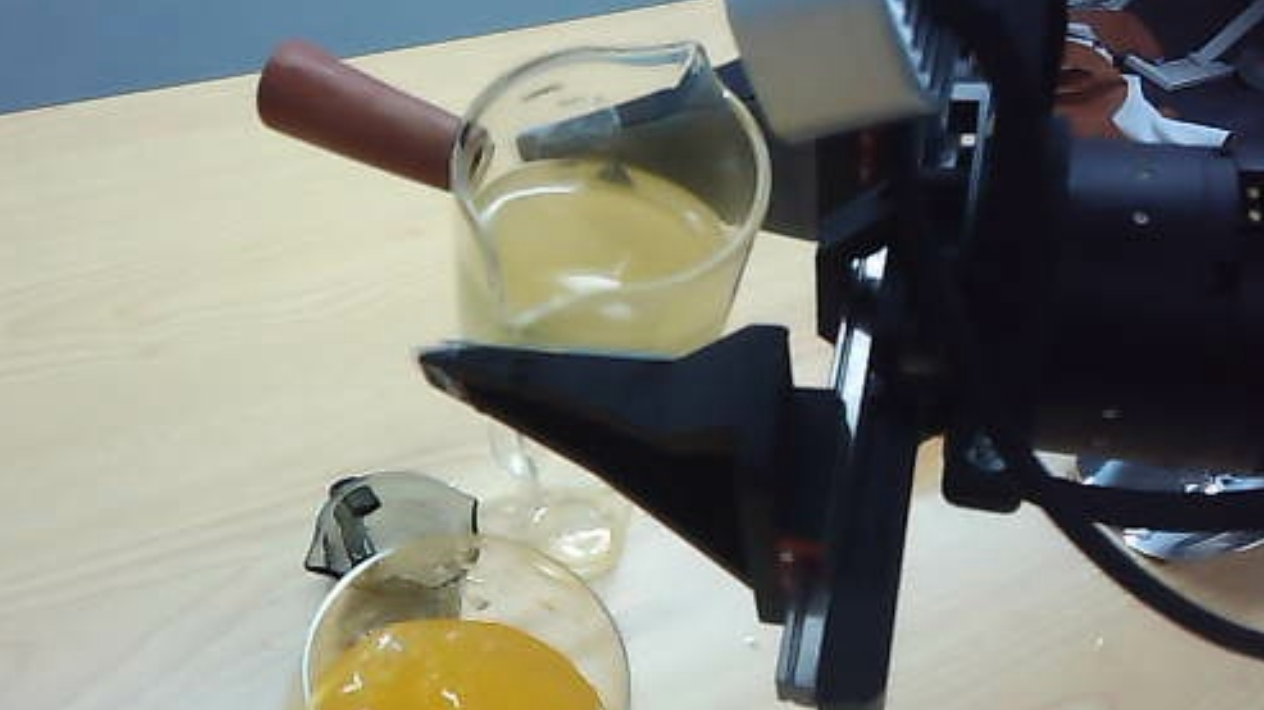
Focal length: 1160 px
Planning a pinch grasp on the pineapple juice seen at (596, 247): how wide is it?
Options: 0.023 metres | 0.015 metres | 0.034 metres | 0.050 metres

0.050 metres

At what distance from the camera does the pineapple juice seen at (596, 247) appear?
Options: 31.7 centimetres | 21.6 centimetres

21.6 centimetres

